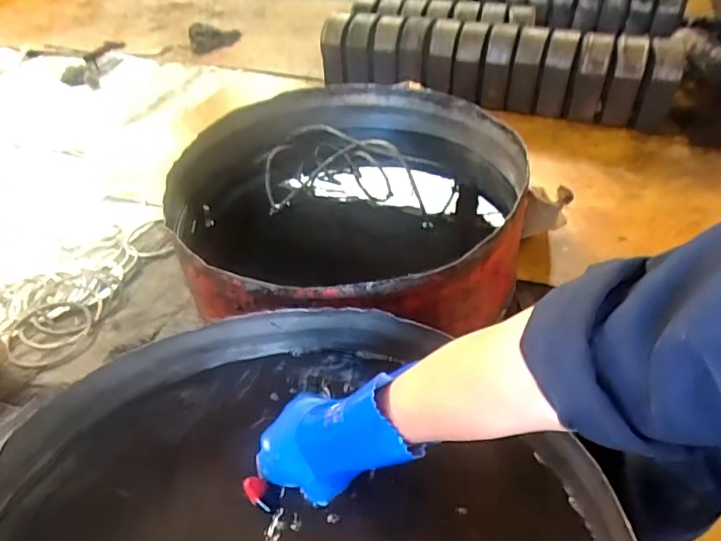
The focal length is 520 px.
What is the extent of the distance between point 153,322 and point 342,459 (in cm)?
76.1

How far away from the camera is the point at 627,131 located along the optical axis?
1446 millimetres

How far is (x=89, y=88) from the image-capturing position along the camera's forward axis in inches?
88.73

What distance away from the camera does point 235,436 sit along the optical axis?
564 mm

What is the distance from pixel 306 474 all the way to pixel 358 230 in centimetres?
57.4

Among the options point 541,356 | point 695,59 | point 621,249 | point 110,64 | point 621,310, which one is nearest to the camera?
point 621,310

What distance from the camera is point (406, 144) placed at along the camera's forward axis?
1003 millimetres

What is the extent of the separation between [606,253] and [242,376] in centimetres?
89.6

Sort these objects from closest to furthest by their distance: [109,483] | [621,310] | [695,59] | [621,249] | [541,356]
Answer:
[621,310]
[541,356]
[109,483]
[621,249]
[695,59]

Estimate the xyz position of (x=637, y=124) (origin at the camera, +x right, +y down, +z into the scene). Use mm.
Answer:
(775, -409, 1460)

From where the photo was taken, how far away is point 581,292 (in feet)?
0.981

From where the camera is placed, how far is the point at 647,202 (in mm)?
1246

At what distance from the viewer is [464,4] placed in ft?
5.823

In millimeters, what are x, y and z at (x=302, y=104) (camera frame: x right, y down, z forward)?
(-111, -318, 998)

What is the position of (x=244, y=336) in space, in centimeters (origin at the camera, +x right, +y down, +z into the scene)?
(-13.5, 7.7, 60.6)

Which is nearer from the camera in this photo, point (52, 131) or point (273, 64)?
point (52, 131)

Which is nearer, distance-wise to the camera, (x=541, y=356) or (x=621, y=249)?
(x=541, y=356)

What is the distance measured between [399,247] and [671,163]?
2.659 ft

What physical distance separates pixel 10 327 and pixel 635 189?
147.1cm

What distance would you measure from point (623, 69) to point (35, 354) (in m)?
1.550

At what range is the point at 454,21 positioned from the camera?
1761 millimetres

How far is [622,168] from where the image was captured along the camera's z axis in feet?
4.458

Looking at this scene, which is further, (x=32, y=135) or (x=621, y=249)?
(x=32, y=135)
